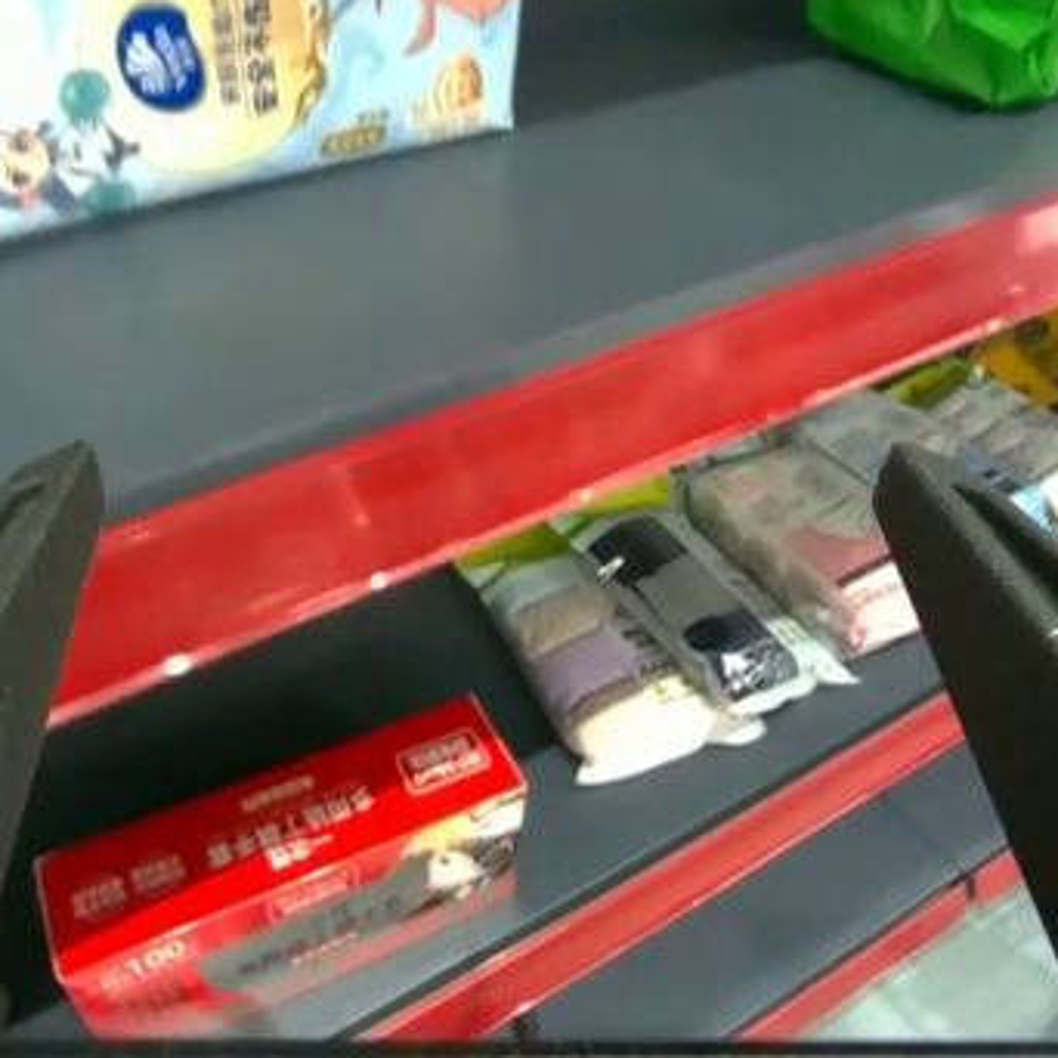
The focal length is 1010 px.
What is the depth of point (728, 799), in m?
0.667
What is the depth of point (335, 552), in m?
0.264
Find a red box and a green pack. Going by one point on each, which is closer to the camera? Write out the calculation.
Red box: pixel (313, 867), depth: about 50.1 cm
Green pack: pixel (1000, 23), depth: about 39.1 cm
Comparison: 39.1 < 50.1
Answer: green pack
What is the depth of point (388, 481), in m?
0.266
